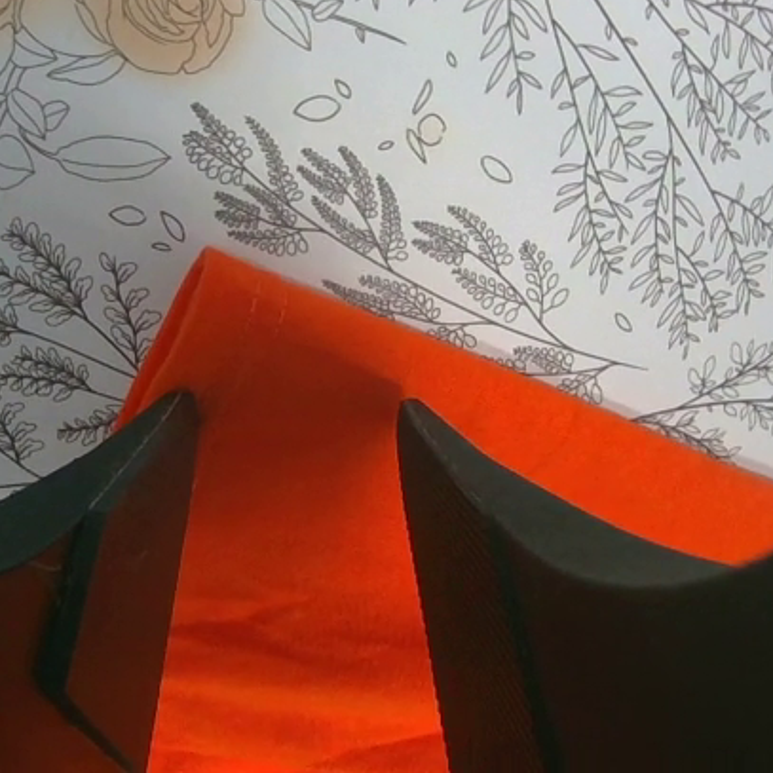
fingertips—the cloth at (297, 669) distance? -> approx. 2.5 in
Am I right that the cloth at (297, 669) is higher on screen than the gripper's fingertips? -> no
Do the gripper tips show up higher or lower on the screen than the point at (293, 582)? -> higher
